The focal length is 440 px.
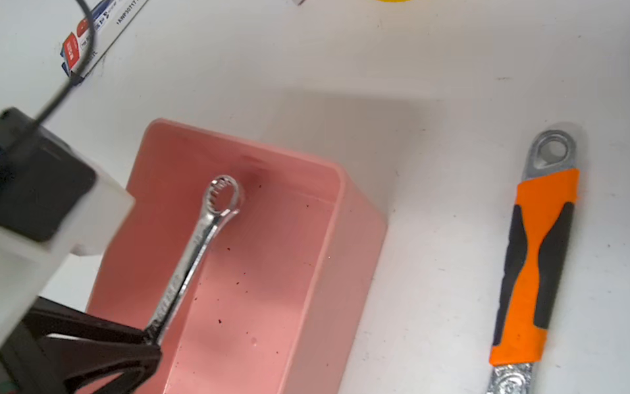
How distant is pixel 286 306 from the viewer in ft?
0.977

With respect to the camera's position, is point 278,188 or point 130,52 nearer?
point 278,188

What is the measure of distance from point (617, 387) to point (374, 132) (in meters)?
0.188

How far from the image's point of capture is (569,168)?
0.776ft

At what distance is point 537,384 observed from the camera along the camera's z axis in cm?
22.8

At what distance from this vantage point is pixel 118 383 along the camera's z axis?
0.219 meters

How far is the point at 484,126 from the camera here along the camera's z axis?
27.1 centimetres

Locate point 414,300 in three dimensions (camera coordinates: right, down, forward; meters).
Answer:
(0.060, 0.059, 0.266)

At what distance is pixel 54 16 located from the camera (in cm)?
56.0

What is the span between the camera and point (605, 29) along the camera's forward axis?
0.255 metres

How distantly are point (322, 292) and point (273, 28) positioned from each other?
0.232 metres

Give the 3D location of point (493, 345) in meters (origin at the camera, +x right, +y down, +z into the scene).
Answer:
(0.093, 0.073, 0.232)

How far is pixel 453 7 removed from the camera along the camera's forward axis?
30.0 cm

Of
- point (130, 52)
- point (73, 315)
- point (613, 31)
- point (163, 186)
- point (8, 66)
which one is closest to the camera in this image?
point (73, 315)

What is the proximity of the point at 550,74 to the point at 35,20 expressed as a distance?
61.8 centimetres

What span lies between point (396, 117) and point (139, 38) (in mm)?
298

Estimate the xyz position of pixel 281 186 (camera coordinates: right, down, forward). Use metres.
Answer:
(-0.024, -0.006, 0.321)

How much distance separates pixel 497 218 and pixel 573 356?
0.075m

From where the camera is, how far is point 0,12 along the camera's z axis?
0.645 metres

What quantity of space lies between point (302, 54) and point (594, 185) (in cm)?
21.5

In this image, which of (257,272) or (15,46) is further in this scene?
(15,46)

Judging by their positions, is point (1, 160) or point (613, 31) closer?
point (1, 160)

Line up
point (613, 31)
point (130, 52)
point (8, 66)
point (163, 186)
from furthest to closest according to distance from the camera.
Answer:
point (8, 66), point (130, 52), point (163, 186), point (613, 31)
